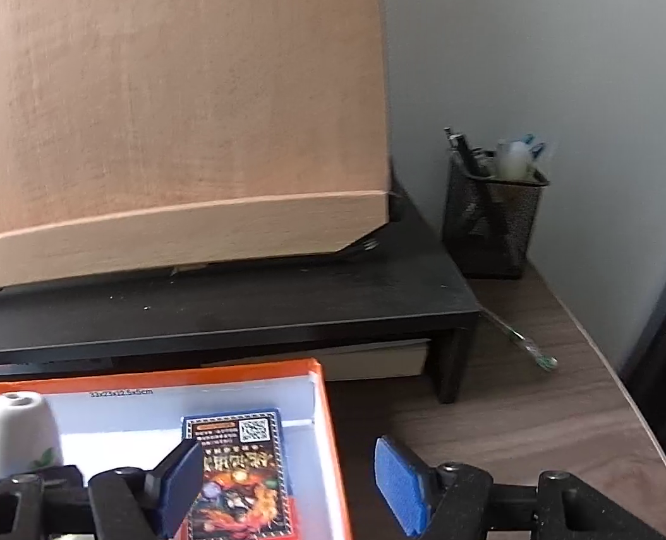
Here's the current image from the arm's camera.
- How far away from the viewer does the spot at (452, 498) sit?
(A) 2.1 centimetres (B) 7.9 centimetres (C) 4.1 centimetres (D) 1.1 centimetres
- B
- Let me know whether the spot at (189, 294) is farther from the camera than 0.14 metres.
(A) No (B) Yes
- B
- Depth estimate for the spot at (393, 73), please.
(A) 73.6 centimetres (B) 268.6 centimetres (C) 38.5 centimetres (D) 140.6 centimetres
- C
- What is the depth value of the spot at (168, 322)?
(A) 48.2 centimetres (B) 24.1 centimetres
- B
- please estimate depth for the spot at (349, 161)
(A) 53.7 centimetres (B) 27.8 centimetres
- B
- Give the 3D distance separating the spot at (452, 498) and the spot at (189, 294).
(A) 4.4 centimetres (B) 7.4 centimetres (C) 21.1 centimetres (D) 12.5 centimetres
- C
